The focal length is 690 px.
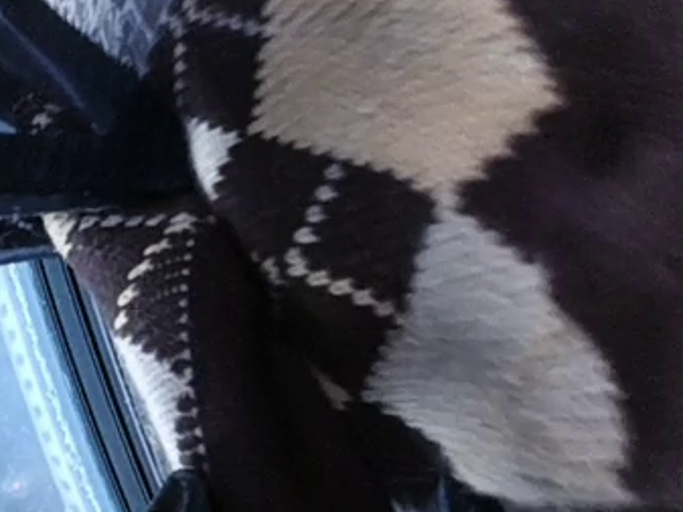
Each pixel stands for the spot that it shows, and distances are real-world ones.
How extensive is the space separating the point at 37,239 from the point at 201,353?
3.8 centimetres

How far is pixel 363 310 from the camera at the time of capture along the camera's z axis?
0.09 m

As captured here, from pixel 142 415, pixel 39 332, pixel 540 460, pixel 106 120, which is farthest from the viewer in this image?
pixel 39 332

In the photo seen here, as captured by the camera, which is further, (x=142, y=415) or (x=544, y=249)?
(x=142, y=415)

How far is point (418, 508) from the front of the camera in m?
0.10

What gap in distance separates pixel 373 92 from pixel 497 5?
0.02 metres

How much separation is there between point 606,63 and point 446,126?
0.02 m

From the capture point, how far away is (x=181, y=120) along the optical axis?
0.11 meters

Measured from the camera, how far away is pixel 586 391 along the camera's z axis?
0.07 metres

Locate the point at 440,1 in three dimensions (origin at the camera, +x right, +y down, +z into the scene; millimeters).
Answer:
(10, -26, 66)

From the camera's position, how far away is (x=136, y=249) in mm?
97

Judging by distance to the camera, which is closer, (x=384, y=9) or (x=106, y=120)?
(x=384, y=9)

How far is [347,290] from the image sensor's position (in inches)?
3.35

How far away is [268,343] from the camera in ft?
0.31

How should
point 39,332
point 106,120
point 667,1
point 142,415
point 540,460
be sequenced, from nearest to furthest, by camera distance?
point 667,1 < point 540,460 < point 106,120 < point 142,415 < point 39,332

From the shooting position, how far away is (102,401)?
20.0cm

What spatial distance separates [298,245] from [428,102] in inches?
1.05

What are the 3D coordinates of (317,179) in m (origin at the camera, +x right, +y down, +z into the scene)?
(-0.003, -0.009, 0.084)

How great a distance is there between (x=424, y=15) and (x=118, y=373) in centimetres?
14.4

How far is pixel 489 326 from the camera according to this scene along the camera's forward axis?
0.08 m

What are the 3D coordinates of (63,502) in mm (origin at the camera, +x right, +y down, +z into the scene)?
(-119, 107, 270)

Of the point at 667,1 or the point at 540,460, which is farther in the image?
the point at 540,460

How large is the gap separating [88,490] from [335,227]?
0.19 meters
